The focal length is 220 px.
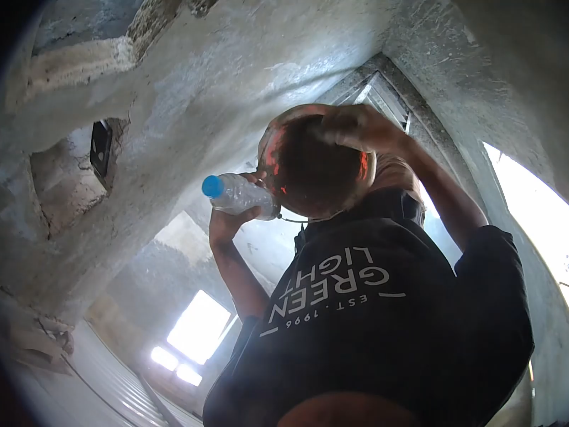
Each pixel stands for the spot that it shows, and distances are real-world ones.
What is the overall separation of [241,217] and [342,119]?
0.756 ft

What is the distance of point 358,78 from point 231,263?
88.03 inches

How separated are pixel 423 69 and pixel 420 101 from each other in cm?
81.3

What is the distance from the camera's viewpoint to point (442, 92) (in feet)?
3.530

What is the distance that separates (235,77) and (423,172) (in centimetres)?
53.2

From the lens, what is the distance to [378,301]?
0.210 m

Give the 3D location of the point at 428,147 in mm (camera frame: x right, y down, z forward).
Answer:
(1608, -759, 2016)

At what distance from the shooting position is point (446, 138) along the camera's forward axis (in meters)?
1.813

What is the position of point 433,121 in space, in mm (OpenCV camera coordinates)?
(1530, -974, 1755)

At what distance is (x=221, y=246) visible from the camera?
1.323ft

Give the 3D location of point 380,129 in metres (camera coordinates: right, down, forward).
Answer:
(0.137, -0.123, 0.280)

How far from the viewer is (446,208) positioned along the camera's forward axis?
285mm

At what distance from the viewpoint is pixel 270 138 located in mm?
507

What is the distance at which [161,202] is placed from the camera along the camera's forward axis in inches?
38.84

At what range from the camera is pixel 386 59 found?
1.634 meters

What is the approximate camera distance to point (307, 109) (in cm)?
44.4
